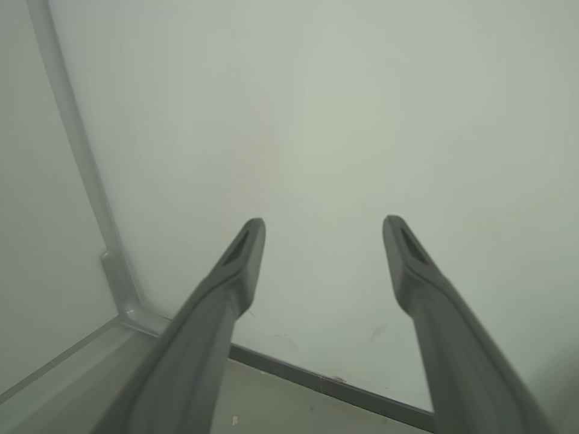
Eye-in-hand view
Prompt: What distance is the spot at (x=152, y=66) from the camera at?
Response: about 474 millimetres

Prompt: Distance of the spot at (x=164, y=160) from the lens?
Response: about 544 millimetres

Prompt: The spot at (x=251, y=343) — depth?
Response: about 636 millimetres

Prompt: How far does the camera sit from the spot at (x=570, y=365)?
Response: about 336 millimetres

